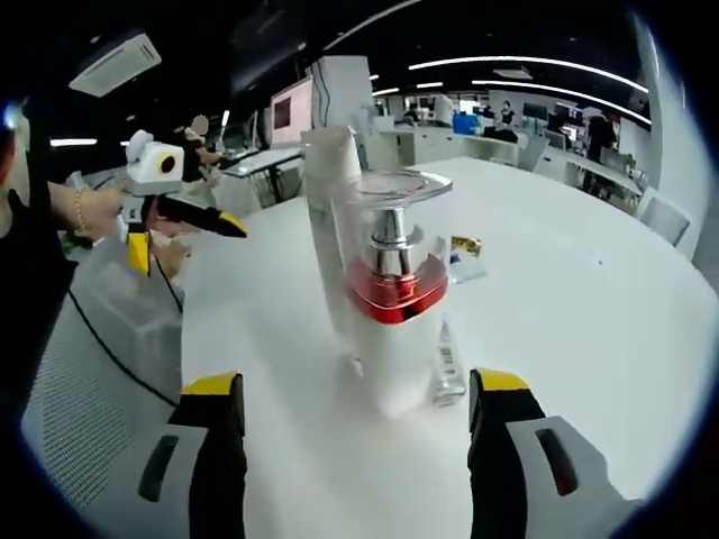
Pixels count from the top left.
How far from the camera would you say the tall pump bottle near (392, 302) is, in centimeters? 8.8 centimeters.
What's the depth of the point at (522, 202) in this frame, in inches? Roughly 18.5 inches.
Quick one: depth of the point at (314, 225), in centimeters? It's 13.6 centimeters away.
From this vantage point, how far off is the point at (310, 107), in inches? The camera is 23.7 inches from the point at (310, 107).
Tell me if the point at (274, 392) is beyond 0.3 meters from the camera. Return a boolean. False
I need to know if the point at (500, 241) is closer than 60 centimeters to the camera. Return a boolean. True
